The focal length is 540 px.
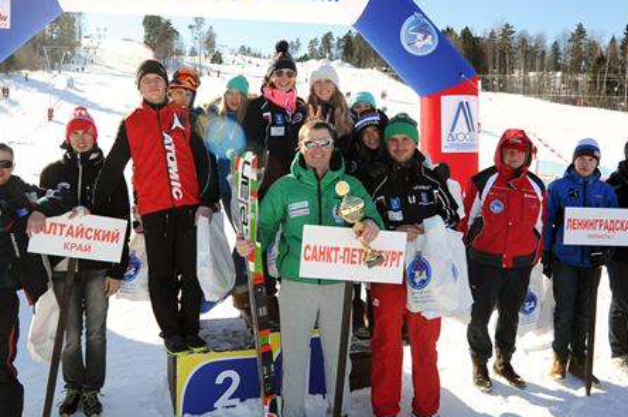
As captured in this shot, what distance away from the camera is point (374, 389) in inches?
137

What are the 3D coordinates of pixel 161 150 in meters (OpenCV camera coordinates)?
(-1.00, -0.38, 3.48)

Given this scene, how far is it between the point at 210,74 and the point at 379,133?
64.4 metres

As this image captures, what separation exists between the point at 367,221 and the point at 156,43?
3172 inches

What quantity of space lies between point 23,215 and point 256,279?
4.67ft

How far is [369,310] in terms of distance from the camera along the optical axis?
4.27m

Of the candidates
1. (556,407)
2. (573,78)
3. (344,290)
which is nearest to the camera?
(344,290)

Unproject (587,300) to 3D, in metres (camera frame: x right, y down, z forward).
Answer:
(2.14, 0.72, 4.26)

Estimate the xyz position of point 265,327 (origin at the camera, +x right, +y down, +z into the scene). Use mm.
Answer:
(-291, 706, 3180)

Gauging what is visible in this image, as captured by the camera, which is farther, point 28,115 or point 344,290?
point 28,115

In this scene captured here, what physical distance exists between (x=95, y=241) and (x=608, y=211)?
3641 millimetres

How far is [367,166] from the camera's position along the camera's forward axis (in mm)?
3617

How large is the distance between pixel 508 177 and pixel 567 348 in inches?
58.7

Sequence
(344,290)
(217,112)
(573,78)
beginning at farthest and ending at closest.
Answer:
(573,78), (217,112), (344,290)

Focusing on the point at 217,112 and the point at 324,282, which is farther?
the point at 217,112

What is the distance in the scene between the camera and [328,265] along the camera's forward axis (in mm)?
2910

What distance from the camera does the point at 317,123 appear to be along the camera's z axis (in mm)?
3184

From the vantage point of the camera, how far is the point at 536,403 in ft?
12.8

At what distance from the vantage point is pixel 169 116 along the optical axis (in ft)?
11.7

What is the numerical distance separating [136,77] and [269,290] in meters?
1.84

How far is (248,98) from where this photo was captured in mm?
4455

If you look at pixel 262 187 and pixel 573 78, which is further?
pixel 573 78

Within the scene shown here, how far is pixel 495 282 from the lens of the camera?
13.2 ft
